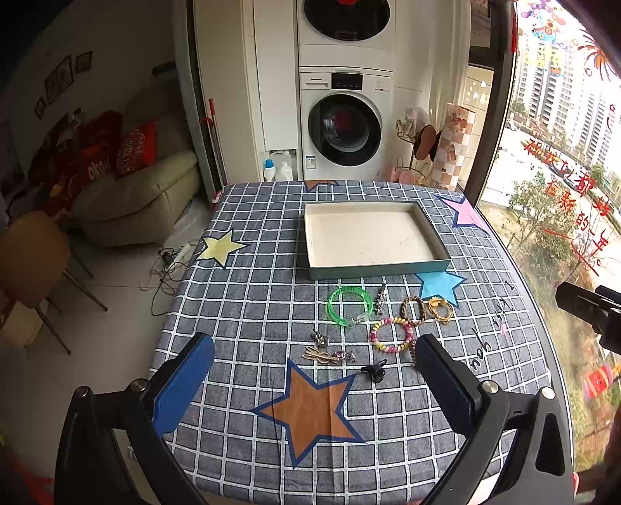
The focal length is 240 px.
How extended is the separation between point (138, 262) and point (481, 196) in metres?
2.21

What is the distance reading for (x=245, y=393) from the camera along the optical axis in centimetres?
30.7

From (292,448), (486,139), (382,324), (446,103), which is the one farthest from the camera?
(446,103)

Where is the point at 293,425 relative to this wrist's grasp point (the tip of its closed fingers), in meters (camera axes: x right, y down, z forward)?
(-0.026, 0.186, 0.146)

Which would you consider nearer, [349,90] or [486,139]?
[486,139]

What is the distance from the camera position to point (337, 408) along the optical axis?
29.3 centimetres

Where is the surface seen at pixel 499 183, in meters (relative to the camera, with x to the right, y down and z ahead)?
(1.144, -0.502, 1.075)

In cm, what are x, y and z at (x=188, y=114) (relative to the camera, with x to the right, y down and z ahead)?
(-71.7, -86.5, 103.8)

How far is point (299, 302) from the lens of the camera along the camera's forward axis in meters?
0.42

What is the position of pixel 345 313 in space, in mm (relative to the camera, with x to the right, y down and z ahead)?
(54, 81, 398)

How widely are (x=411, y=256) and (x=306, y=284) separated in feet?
0.75

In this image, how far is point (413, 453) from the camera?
0.778 ft

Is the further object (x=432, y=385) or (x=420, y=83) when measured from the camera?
(x=420, y=83)

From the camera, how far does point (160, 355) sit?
0.34 metres

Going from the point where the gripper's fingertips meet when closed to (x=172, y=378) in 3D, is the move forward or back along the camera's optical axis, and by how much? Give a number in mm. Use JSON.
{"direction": "back", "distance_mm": 58}

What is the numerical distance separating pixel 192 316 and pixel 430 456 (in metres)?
0.46

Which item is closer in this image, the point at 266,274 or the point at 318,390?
the point at 318,390

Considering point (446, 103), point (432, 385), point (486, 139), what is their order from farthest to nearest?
point (446, 103), point (486, 139), point (432, 385)

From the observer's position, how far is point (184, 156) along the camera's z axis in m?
1.17

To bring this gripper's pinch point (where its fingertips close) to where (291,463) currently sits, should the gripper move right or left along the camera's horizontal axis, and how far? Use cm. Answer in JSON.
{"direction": "left", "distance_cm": 2.8}

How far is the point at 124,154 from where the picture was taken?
1.15m

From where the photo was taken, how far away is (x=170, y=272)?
46.84 inches

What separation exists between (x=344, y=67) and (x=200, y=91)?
0.85 meters

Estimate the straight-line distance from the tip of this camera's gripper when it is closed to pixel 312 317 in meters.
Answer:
0.27

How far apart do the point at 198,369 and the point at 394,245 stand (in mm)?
477

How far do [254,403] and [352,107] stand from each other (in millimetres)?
1473

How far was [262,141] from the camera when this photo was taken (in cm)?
143.7
